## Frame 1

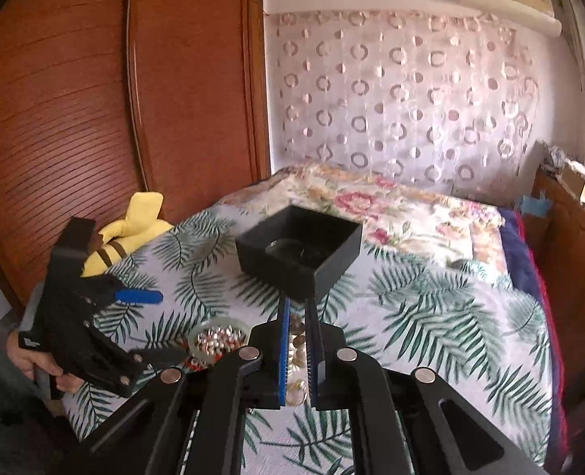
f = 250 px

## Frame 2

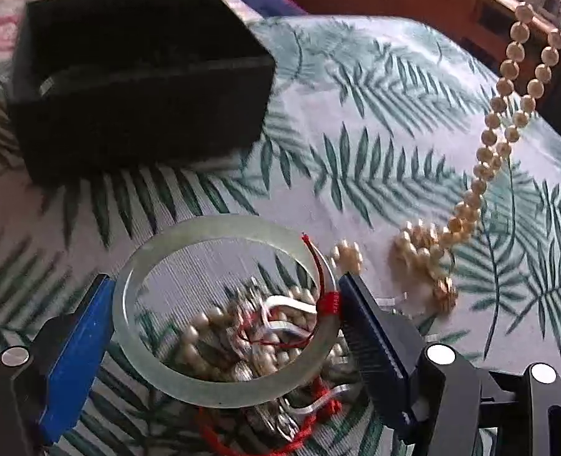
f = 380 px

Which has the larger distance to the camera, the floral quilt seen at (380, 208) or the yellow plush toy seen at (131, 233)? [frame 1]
the floral quilt
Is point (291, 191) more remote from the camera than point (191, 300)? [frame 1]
yes
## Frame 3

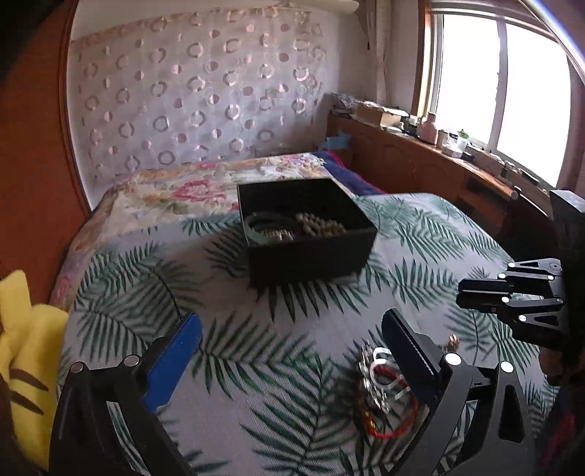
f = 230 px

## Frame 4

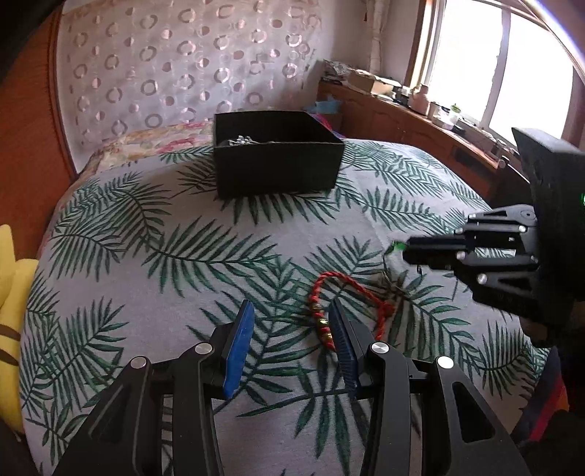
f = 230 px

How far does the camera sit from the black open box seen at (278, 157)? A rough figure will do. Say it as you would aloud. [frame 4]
one hundred ninety-two millimetres
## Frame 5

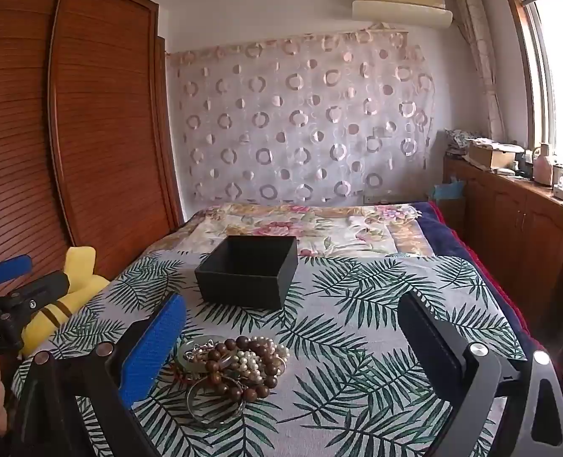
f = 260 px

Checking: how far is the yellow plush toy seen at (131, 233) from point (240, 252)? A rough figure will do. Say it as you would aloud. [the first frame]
five hundred ten millimetres
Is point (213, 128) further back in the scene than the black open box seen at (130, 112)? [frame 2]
yes
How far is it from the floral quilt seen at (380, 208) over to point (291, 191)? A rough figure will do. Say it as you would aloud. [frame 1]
four hundred fifty-two millimetres
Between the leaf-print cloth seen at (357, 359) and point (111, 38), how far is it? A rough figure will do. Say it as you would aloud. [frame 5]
one thousand four hundred sixty millimetres
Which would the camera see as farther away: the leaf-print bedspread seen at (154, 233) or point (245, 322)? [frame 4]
the leaf-print bedspread seen at (154, 233)
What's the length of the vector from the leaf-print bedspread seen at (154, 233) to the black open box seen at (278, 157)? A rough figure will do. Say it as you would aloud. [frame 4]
one hundred thirty-one millimetres
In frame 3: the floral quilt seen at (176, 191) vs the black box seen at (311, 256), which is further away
the floral quilt
